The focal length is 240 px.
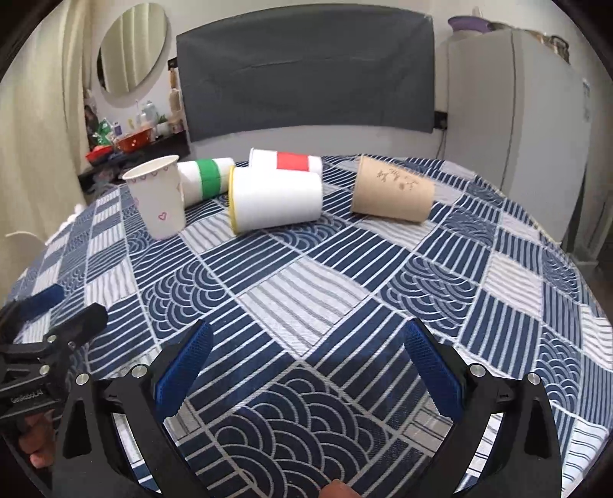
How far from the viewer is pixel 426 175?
365mm

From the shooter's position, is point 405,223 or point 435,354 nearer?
point 435,354

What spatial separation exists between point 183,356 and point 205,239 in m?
0.186

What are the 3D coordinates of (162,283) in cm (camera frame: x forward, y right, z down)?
(19.2, -13.5, 2.7)

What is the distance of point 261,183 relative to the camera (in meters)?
0.210

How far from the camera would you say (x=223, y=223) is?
270 mm

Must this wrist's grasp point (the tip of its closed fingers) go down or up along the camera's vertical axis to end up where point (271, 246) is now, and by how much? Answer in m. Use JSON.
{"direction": "up", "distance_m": 0.044}

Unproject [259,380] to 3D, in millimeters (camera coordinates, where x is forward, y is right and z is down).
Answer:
(123, -27, 74)

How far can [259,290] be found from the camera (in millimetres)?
182

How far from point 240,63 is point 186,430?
1.147 meters

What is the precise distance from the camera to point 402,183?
22.0cm

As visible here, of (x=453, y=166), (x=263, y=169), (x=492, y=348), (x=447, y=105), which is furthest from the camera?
(x=447, y=105)

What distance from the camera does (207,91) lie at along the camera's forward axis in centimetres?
81.8

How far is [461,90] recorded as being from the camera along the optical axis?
616 millimetres

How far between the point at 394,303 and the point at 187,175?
0.293m

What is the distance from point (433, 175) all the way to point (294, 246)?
312mm

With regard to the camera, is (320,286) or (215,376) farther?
(320,286)

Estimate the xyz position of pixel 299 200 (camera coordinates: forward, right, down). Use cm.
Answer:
(22.4, -0.6, -5.3)

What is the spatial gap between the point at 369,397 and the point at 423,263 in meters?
0.132

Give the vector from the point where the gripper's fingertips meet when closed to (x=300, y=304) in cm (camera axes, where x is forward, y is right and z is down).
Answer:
(4.1, -0.5, 0.0)

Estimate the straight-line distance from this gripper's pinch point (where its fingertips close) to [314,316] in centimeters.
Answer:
3.2

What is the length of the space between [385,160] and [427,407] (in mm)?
418

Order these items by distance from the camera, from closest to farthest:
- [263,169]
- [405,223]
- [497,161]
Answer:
[263,169], [405,223], [497,161]

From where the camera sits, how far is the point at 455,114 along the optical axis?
0.715m

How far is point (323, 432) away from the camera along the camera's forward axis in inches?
3.80

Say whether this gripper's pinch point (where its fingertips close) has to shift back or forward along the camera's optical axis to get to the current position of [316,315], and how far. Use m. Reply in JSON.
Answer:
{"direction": "forward", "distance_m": 0.032}

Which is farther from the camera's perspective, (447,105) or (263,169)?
(447,105)
